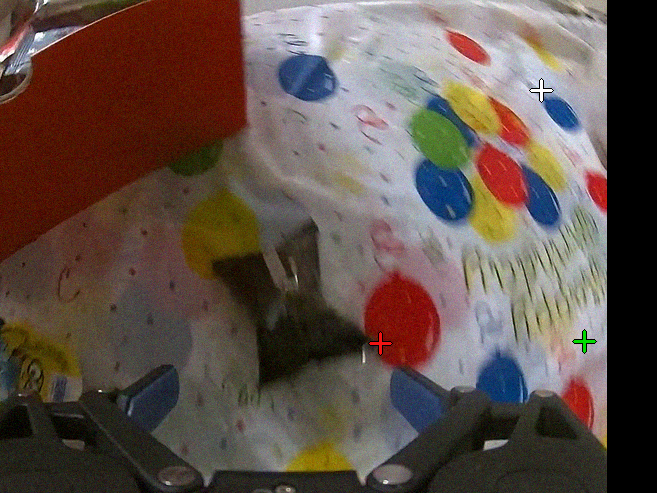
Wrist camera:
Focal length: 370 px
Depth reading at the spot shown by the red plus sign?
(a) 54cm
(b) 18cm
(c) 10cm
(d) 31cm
(b)
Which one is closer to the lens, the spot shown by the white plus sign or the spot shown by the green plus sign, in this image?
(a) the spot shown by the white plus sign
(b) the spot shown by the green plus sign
(b)
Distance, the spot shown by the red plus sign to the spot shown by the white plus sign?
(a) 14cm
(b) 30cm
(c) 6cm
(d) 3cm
(b)
